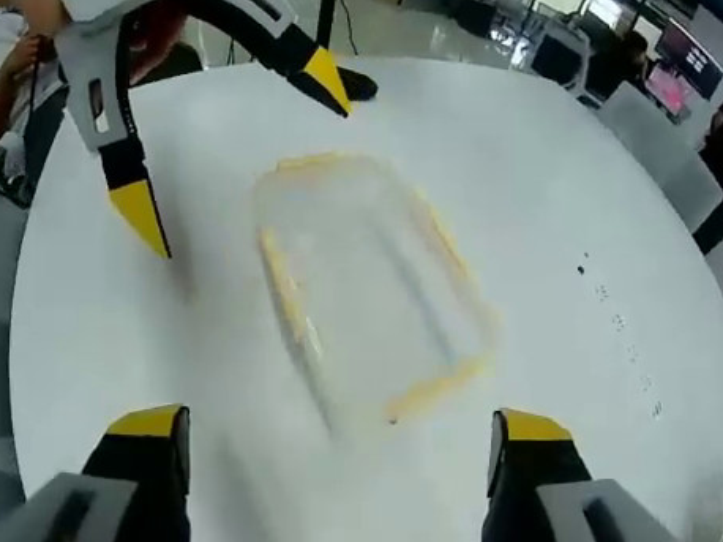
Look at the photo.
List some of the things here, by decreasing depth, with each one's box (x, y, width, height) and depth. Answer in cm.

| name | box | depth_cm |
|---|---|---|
| white chair | [524, 19, 68, 77] | 237.9 |
| clear plastic container | [254, 153, 245, 280] | 25.8 |

